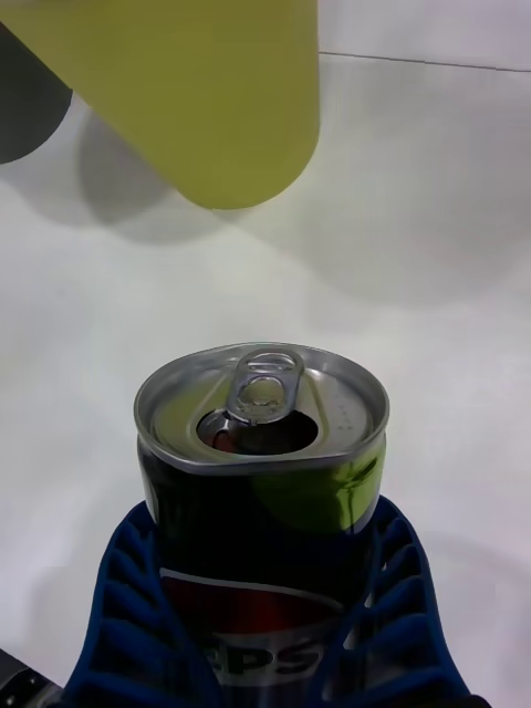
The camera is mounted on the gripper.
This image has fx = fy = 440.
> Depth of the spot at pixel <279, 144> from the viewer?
32.1 cm
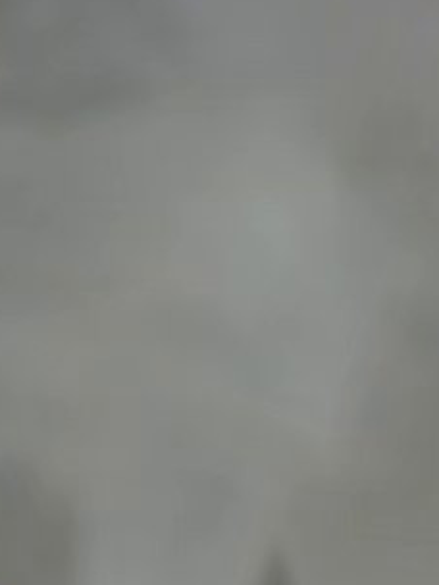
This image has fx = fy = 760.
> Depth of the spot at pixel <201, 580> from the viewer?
30.6 cm
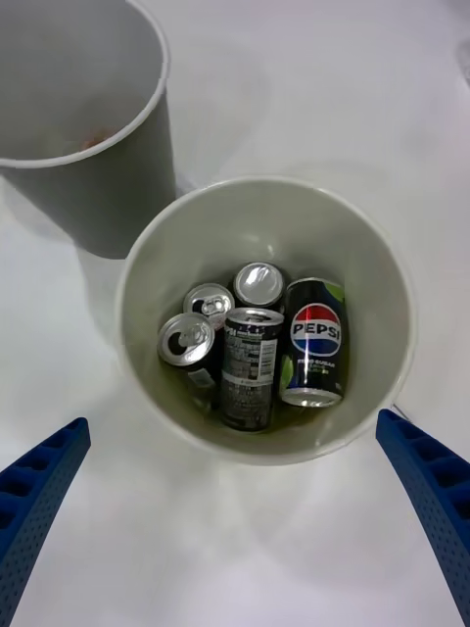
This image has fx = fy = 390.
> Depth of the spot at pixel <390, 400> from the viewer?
25.1 cm
